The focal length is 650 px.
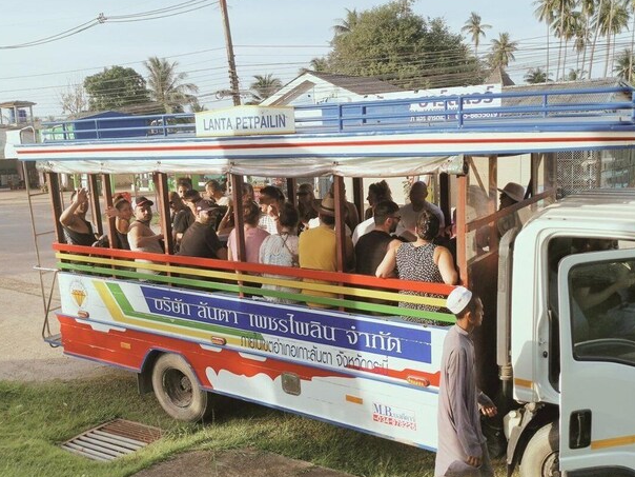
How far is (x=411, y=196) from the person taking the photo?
6118mm

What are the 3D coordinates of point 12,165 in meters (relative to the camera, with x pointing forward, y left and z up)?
(49.05, 23.41, 5.56)

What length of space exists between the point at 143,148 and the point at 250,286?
1621 millimetres

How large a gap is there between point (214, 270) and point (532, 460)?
296cm

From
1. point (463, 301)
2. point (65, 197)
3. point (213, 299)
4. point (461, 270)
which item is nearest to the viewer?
point (463, 301)

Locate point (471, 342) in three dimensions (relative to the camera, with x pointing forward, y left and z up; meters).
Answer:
(3.68, -0.87, -0.58)

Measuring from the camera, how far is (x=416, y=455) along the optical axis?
5233mm

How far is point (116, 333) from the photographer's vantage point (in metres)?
6.41

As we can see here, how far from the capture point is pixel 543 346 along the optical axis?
397cm

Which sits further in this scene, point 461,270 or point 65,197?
point 65,197

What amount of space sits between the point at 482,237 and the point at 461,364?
1.37 metres

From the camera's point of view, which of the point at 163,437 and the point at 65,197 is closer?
the point at 163,437

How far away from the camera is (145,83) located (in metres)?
61.3

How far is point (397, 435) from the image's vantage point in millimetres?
4650

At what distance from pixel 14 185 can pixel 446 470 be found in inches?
1881

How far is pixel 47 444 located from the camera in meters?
5.54

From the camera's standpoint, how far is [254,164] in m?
5.24

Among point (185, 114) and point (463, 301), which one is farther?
point (185, 114)

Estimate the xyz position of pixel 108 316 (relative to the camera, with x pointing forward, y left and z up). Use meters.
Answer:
(6.43, 2.08, -0.78)

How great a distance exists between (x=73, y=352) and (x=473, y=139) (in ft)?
16.0

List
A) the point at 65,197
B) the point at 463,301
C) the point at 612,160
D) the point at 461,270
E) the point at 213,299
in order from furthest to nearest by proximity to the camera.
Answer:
1. the point at 65,197
2. the point at 612,160
3. the point at 213,299
4. the point at 461,270
5. the point at 463,301

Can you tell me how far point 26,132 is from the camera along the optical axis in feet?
22.7

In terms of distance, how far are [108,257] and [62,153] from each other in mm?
1148
